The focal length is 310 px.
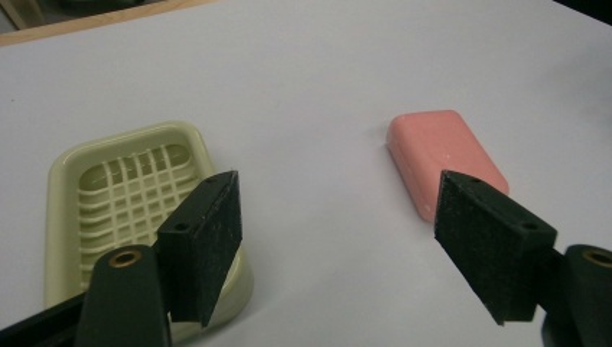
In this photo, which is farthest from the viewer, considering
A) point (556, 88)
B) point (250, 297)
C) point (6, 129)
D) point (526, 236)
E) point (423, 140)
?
point (556, 88)

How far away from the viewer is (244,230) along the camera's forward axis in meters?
0.191

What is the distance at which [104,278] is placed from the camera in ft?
0.198

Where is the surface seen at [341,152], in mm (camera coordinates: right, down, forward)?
(26, -16, 232)

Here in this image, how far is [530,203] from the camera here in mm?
213

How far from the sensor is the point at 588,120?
26.7cm

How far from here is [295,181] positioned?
0.703 feet

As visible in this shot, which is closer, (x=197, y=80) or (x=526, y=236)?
(x=526, y=236)

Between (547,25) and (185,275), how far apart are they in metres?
0.473

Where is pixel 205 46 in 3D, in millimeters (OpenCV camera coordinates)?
(-99, -124, 306)

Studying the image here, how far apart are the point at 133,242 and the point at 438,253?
0.565 feet

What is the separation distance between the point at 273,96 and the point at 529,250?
0.229 metres

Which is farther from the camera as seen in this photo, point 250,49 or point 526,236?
point 250,49

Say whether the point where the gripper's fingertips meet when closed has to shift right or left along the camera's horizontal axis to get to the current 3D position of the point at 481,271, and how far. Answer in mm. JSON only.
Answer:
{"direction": "right", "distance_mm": 35}

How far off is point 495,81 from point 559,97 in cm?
5.6

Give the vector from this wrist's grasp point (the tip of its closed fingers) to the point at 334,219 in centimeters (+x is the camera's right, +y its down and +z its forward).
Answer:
(0.8, 2.1, 8.4)

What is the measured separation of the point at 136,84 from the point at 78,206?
13.6 centimetres

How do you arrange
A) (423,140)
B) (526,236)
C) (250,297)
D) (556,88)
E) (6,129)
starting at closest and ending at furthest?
(526,236) → (250,297) → (423,140) → (6,129) → (556,88)

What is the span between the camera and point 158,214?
0.575 ft

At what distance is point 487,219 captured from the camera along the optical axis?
3.00 inches

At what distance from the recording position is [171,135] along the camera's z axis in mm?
197

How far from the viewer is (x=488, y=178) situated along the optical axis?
0.187m

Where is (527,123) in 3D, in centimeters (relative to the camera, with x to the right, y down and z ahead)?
(18.6, -4.2, 26.2)

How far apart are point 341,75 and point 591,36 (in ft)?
1.000

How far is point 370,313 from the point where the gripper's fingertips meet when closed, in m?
0.087

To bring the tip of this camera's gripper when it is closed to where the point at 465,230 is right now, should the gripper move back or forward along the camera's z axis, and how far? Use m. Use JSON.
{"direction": "back", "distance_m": 0.029}

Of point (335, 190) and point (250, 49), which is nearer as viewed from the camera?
point (335, 190)
